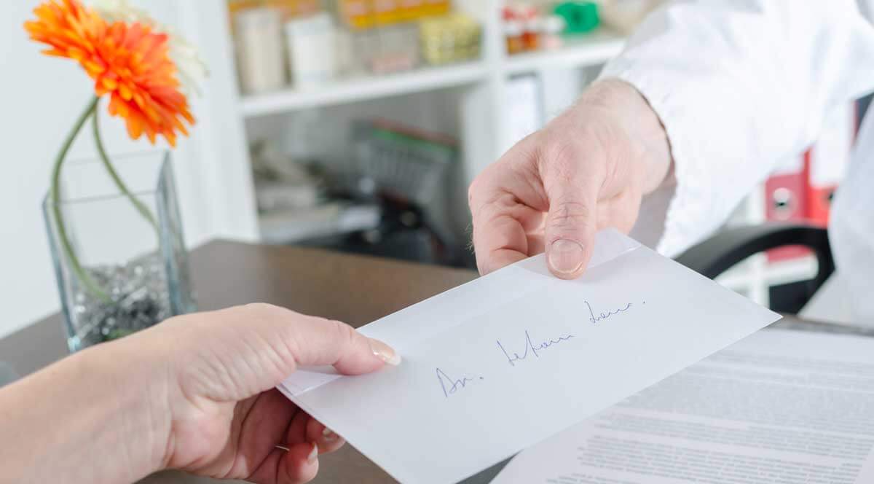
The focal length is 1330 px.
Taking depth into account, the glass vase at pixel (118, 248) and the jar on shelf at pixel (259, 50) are three feet apart.
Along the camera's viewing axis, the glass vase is four feet out.
